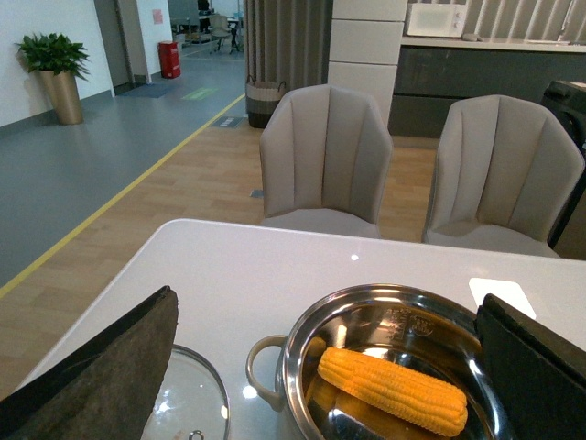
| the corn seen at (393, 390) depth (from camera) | 0.390m. |
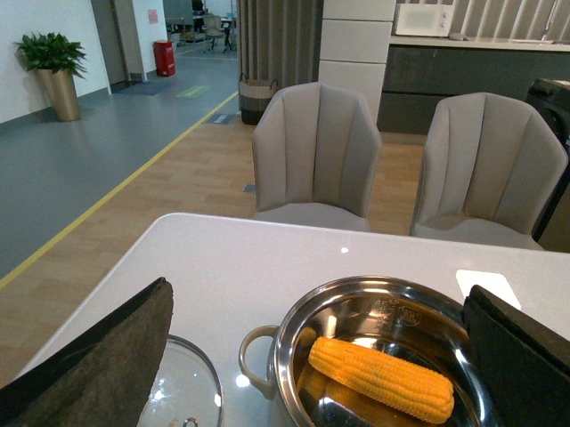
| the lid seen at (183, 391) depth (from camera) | 0.457m. |
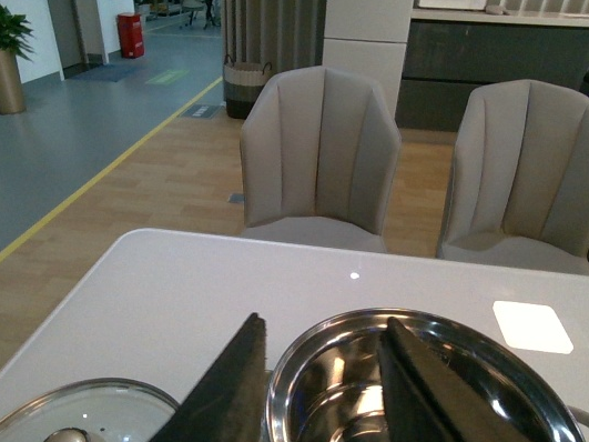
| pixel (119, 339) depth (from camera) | 0.590m. |
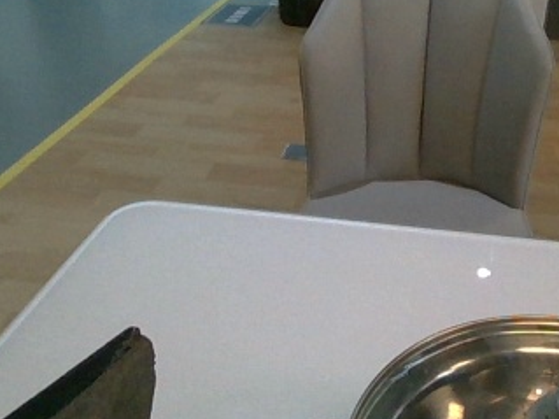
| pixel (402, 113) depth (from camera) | 1.432m. |
